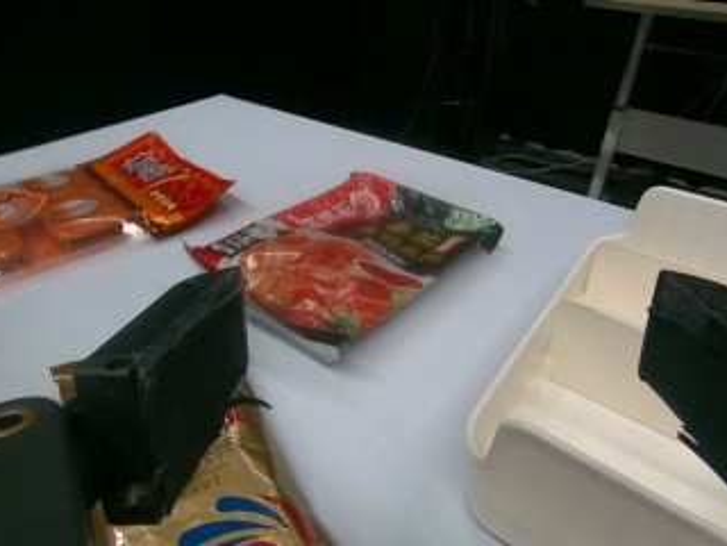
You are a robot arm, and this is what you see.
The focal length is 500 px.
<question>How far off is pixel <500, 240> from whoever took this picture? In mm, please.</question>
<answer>It's roughly 427 millimeters from the lens.</answer>
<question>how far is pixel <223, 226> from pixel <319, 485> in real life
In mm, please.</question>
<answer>Roughly 268 millimeters.</answer>
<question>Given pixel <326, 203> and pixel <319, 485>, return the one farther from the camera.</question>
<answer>Looks like pixel <326, 203>.</answer>
